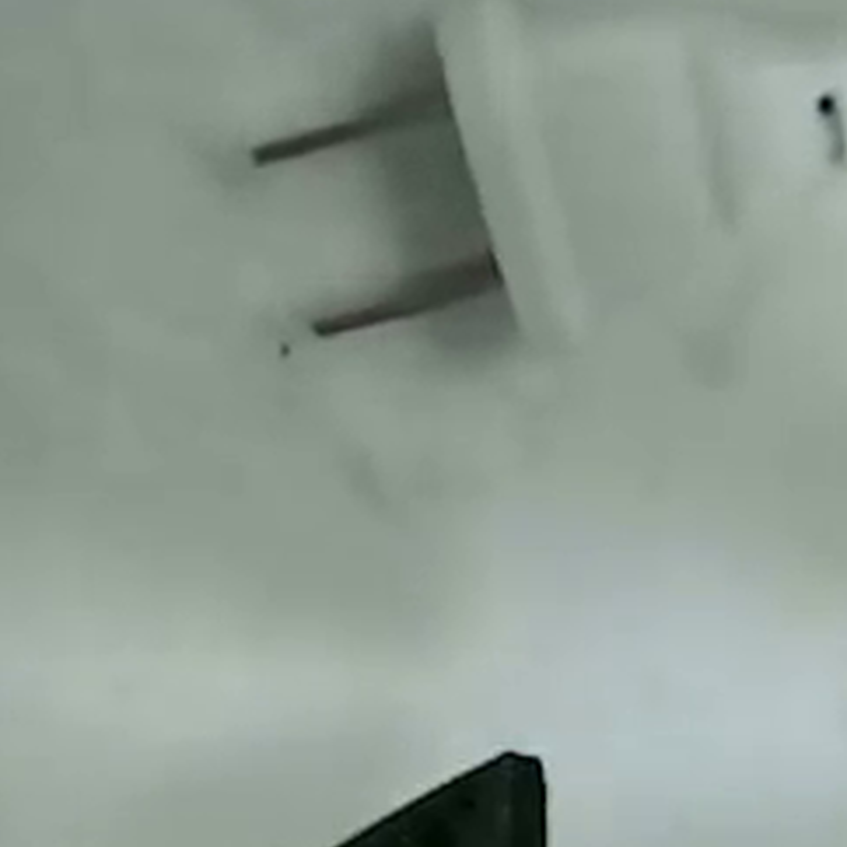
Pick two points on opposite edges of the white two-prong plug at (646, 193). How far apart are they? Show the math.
True size ≈ 2.3 cm
Opposite edges: (645, 14), (647, 319)
Apparent size = √((647 - 645)² + (319 - 14)²) = 305 px
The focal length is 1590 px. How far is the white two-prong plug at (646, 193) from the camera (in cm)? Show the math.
Distance from the camera = focal length × true size / apparent size = 1590 × 2.3 / 305 = 12.0 cm
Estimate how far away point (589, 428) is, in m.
0.13
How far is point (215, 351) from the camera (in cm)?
13.1
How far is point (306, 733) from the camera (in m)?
0.15
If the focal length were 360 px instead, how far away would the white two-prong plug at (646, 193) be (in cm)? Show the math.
Distance from the camera = focal length × true size / apparent size = 360 × 2.3 / 305 = 2.7 cm
